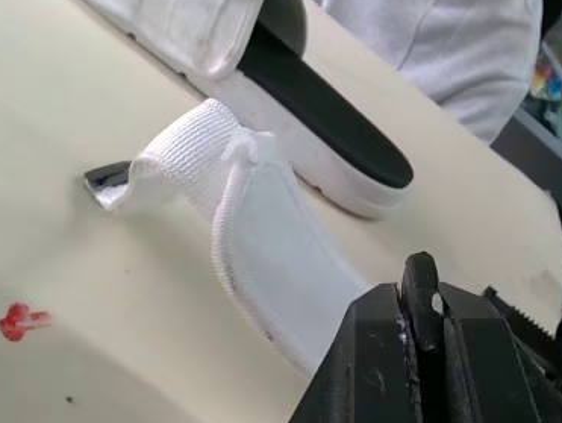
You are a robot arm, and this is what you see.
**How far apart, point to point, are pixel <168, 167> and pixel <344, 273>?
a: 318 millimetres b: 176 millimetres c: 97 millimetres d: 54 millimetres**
d

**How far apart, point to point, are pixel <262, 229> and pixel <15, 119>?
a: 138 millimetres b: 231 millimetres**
a

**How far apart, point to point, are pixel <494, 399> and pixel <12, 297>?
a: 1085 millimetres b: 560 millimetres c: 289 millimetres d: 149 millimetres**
d

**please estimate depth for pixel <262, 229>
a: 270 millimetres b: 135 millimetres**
b

